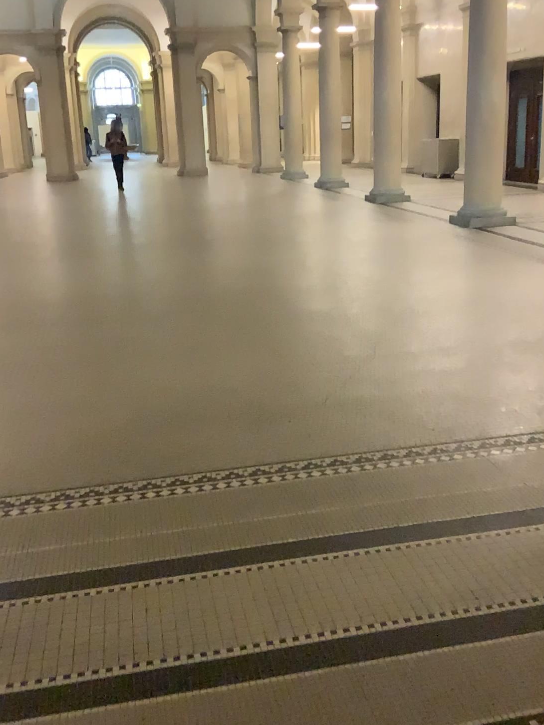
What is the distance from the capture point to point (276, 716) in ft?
7.09

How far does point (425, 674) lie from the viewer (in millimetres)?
2290

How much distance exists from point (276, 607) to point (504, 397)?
89.2 inches

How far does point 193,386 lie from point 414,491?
1779 millimetres

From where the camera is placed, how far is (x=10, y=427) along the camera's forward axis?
4243mm

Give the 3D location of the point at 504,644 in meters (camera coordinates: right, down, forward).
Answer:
(0.69, 0.84, 2.39)

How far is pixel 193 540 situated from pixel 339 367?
2129mm

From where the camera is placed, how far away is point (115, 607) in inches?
105

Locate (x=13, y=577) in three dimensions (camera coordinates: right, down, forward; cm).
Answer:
(-91, 76, 287)

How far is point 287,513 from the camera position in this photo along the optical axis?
10.7 ft

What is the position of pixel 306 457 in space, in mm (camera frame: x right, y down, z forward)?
(161, 450, 3777)

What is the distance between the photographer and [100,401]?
456cm

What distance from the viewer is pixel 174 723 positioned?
84.7 inches

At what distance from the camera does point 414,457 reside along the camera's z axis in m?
3.72

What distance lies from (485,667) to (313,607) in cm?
58

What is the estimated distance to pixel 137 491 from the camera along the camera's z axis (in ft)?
11.5
